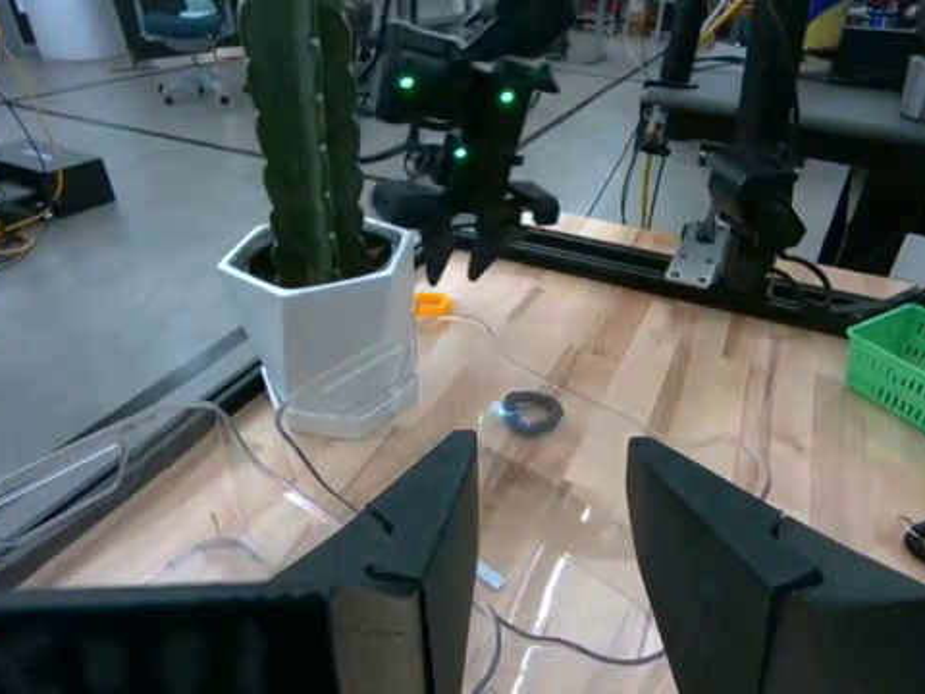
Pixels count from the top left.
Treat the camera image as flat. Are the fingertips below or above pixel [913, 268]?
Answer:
below
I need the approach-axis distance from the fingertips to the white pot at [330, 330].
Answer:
32.1 cm
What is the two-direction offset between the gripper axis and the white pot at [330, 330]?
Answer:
left by 13.4 cm, then down by 8.0 cm
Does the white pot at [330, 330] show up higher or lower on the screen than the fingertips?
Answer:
higher
